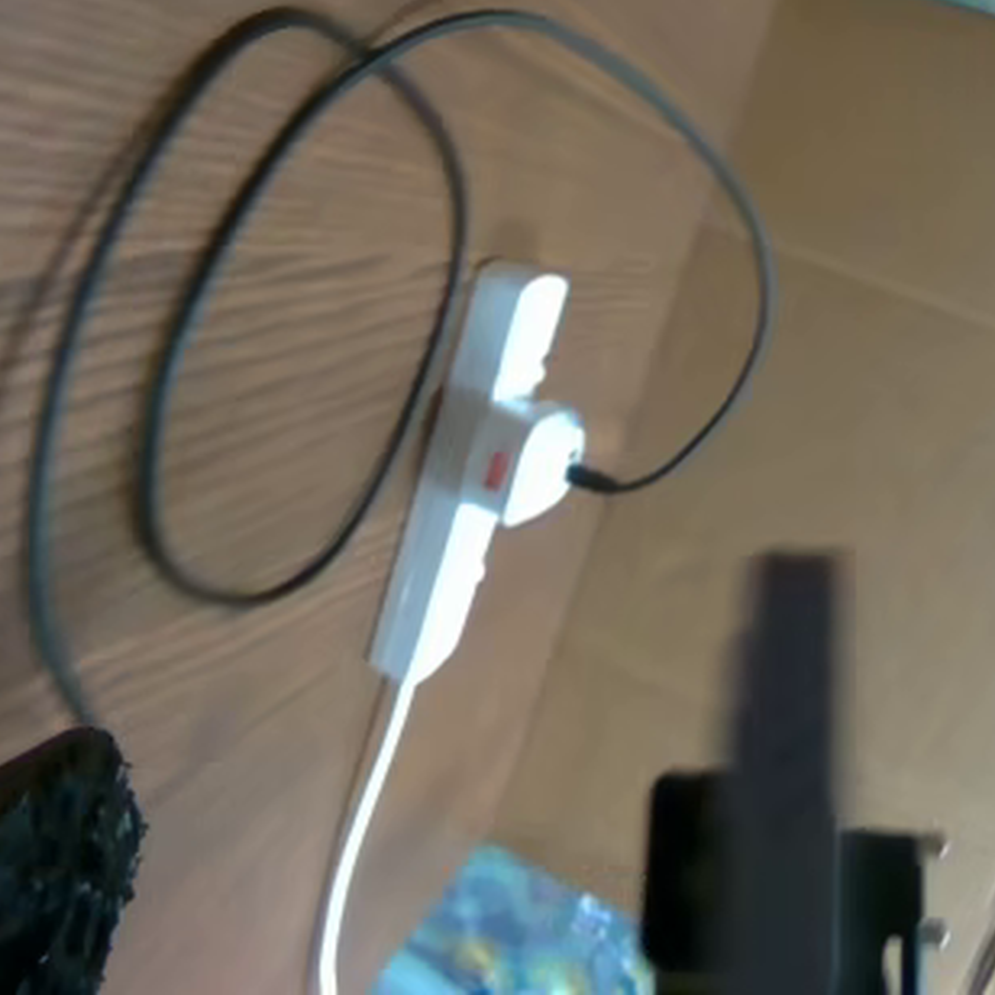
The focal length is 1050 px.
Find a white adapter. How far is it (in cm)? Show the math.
Pixel: (508, 440)
Endpoints: (425, 464), (556, 500)
Size in the image = sqrt((556 - 425)**2 + (500 - 464)**2) = 136 px
True size ~ 6.1 cm
Depth = focal length * true size / size in the image = 1050 * 6.1 / 136 = 47.1 cm
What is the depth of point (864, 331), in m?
0.805
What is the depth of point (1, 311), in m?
0.222
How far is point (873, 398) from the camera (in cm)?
81.1
